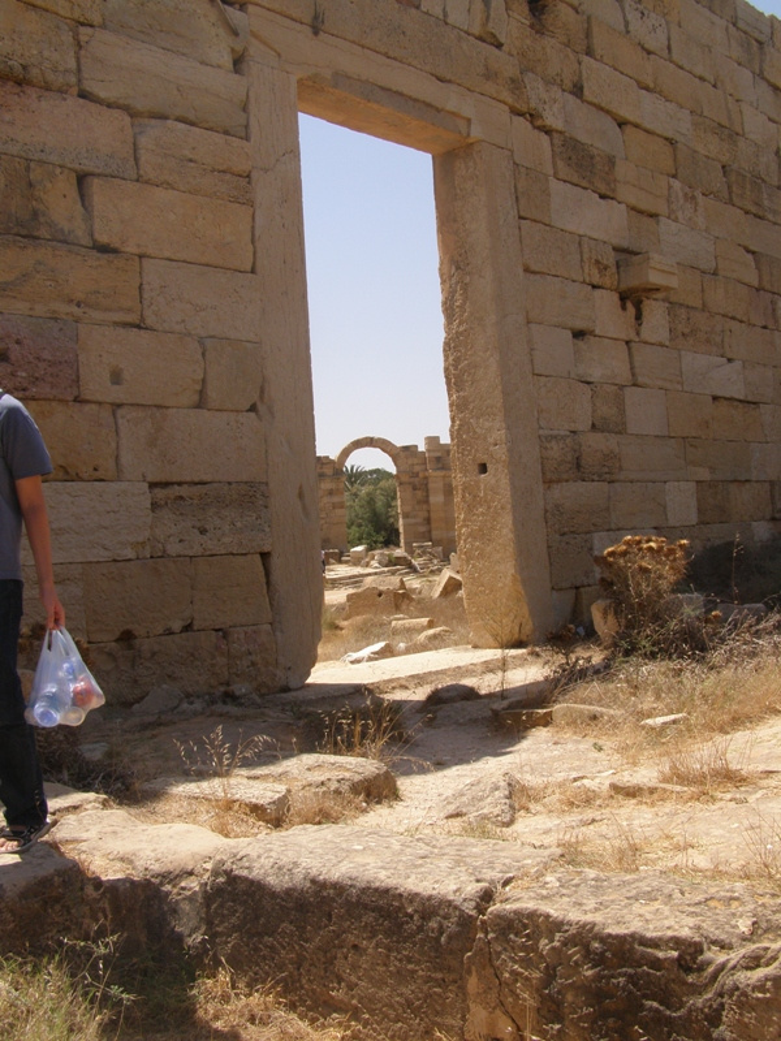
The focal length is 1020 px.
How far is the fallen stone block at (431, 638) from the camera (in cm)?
873.4
